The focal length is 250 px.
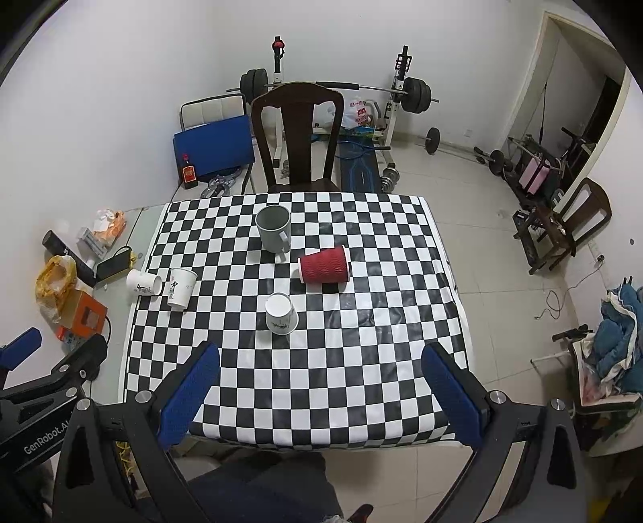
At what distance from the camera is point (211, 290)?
57.5 cm

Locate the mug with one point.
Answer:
(274, 229)

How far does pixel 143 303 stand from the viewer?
54.6 cm

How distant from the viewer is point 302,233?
0.67m

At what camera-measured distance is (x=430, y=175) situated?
6.514 ft

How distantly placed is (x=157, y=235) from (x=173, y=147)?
76.3 centimetres

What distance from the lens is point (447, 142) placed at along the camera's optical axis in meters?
2.22

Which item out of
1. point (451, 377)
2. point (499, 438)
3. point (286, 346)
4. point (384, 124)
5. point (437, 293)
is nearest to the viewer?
point (499, 438)

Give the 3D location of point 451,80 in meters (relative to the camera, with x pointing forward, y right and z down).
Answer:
(1.553, 1.238, -1.816)

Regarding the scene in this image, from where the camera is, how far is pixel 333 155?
1.15m

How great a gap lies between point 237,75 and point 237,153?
1.12 meters

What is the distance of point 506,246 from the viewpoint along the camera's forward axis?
1.62 meters

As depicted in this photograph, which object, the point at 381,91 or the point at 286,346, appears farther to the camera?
the point at 381,91

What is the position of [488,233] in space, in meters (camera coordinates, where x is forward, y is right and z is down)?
(1.673, 1.385, -0.322)

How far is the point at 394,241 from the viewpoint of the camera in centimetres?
66.5

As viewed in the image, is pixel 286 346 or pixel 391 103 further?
pixel 391 103

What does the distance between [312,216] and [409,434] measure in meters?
0.61

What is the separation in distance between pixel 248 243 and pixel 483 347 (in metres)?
1.41
